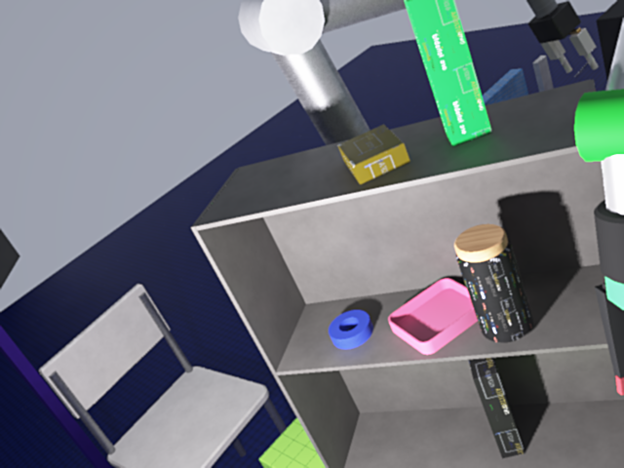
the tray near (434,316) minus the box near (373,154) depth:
7 inches
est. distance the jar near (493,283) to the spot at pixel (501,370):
13 inches
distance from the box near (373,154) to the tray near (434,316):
12 inches
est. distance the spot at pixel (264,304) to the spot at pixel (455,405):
16 inches
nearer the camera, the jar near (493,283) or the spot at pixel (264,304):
the jar near (493,283)
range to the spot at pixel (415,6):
28 inches
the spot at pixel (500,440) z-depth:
40 inches
